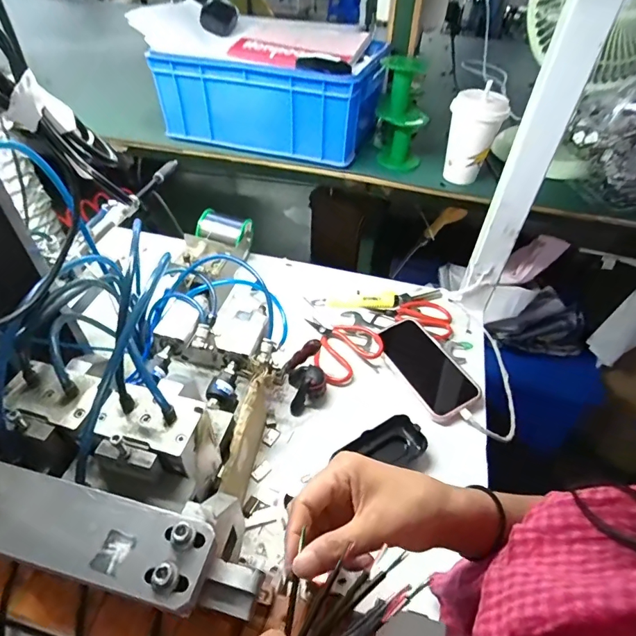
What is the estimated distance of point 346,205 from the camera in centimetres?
149.3

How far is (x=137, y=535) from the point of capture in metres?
0.22

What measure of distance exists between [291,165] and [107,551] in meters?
0.57

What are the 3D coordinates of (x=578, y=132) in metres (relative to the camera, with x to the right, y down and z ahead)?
(0.409, -0.292, 0.659)

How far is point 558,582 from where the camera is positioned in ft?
0.70

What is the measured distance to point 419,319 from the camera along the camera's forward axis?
620 millimetres

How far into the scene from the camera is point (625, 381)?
98.2 cm

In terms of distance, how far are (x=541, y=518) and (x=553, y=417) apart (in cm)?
84.7

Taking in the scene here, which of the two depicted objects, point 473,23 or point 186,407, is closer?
point 186,407

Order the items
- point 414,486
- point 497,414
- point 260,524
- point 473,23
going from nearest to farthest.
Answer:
point 414,486 < point 260,524 < point 497,414 < point 473,23

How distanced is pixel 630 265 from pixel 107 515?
95.5cm

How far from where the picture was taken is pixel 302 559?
0.25m

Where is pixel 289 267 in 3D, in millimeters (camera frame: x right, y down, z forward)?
(-47, -84, 698)

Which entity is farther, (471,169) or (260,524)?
(471,169)

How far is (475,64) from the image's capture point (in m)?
1.01

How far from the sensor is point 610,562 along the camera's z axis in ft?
0.74

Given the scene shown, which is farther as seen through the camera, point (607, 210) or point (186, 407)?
point (607, 210)

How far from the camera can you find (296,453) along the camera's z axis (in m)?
0.47

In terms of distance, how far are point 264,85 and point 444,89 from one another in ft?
1.65

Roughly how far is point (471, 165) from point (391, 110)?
14.7 centimetres

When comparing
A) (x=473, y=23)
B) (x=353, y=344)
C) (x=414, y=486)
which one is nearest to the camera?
(x=414, y=486)

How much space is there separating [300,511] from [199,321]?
265mm

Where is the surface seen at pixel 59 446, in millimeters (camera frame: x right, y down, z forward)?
(-180, 90, 292)
